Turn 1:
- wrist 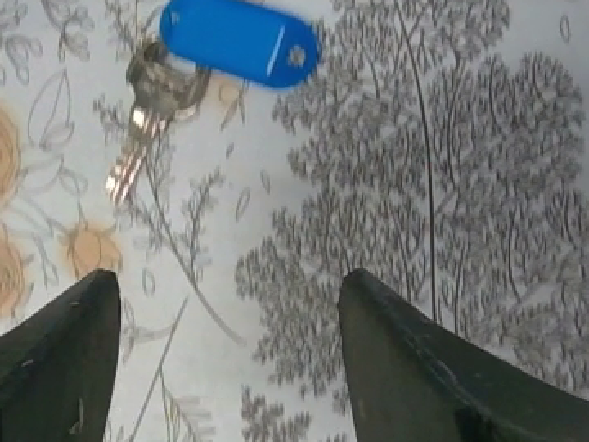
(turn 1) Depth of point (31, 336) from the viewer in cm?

10.1 cm

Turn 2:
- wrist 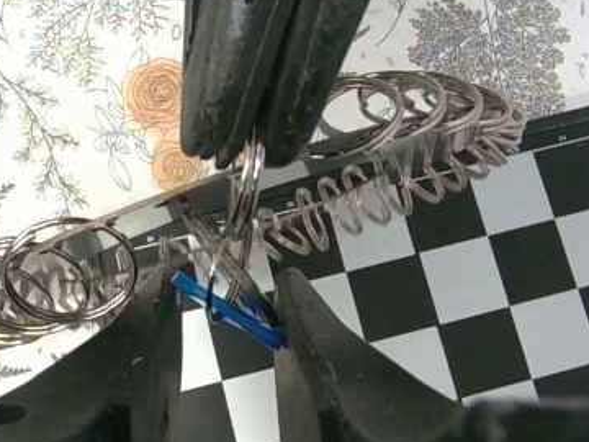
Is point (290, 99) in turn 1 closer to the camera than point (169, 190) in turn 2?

Yes

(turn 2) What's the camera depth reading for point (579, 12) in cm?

40.5 cm

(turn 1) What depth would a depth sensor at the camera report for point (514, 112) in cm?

19.5 cm

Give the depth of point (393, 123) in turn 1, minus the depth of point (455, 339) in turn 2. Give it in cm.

-14.8 cm

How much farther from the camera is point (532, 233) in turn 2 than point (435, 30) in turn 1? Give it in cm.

16.4 cm

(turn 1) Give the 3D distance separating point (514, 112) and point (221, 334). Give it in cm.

10.5 cm

